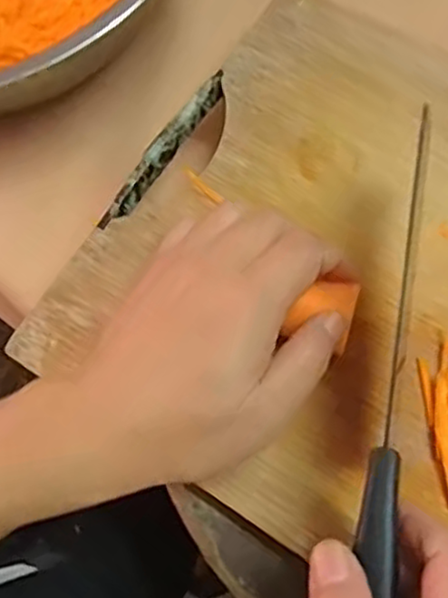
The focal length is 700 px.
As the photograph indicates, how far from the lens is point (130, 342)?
0.314 metres

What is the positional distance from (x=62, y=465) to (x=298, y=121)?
0.238 metres

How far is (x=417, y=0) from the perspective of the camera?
0.512 meters

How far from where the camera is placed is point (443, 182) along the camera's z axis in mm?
389

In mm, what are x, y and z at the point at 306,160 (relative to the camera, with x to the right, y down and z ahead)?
(49, -82, 404)

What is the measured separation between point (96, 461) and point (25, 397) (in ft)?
0.165

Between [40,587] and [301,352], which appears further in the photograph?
[40,587]

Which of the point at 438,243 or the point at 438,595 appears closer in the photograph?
the point at 438,595

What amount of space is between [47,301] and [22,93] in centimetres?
14.8

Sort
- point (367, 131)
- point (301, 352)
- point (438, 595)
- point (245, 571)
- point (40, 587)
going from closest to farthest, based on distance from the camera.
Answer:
point (438, 595) → point (301, 352) → point (245, 571) → point (367, 131) → point (40, 587)

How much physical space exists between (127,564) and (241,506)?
0.832ft

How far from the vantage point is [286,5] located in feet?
1.455

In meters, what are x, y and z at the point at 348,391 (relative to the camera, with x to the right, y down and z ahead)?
(0.064, 0.047, 0.356)

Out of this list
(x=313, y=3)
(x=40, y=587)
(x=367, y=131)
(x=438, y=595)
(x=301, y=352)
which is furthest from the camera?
(x=40, y=587)

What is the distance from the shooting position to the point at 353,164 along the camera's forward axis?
40.0cm

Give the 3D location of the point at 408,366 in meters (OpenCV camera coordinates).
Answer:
(0.096, 0.034, 0.362)

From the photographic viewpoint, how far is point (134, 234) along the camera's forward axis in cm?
40.2

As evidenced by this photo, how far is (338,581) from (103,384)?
0.125 metres

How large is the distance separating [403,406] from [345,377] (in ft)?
0.111

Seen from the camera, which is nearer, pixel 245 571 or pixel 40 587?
pixel 245 571

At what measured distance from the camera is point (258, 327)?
0.305 meters

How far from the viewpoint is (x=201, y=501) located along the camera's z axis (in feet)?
1.212

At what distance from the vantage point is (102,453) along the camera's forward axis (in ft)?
0.970
